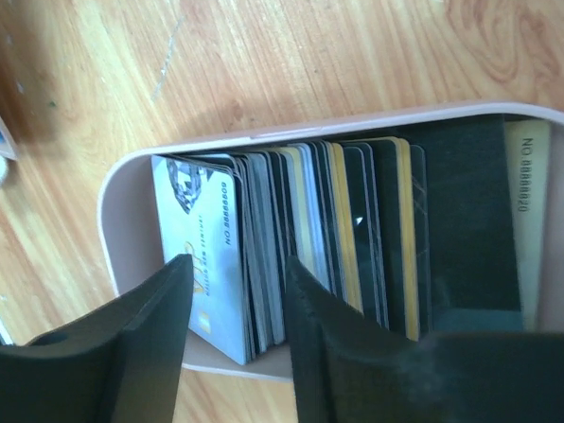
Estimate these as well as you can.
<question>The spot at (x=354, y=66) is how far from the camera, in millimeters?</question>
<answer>Somewhere near 163 millimeters.</answer>
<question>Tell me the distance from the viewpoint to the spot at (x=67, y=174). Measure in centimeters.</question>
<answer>It's about 23.2 centimeters away.</answer>
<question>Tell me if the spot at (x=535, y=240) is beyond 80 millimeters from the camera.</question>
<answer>yes</answer>
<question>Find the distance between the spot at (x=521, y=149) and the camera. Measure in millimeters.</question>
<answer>138 millimeters, roughly.</answer>
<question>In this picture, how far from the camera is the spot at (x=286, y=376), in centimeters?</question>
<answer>That's 16.6 centimeters.</answer>
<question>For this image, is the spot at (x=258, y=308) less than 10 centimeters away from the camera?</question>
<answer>no</answer>
